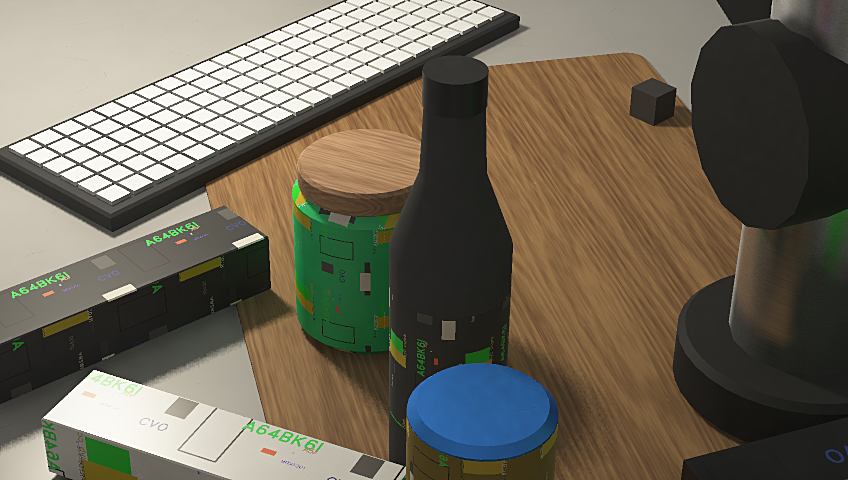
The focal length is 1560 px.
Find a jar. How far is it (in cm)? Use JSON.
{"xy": [349, 233], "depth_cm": 86.0}
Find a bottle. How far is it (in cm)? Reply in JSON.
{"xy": [447, 246], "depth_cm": 72.6}
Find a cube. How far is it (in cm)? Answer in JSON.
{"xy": [652, 101], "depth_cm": 114.6}
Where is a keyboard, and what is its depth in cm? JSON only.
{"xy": [242, 104], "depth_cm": 114.6}
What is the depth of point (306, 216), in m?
0.871
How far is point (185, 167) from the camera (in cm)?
106.8
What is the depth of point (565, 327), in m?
0.935
